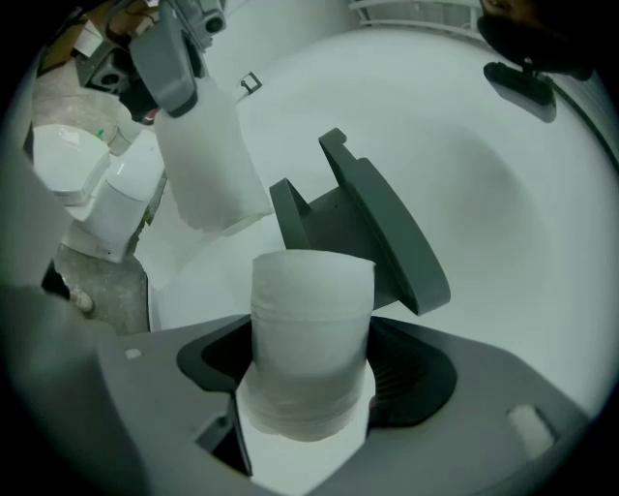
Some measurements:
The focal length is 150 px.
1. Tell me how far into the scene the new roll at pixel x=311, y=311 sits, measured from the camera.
It's 6.2 cm away.
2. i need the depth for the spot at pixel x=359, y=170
Its depth is about 9.3 cm.
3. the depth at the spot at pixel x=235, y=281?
24.3 cm.
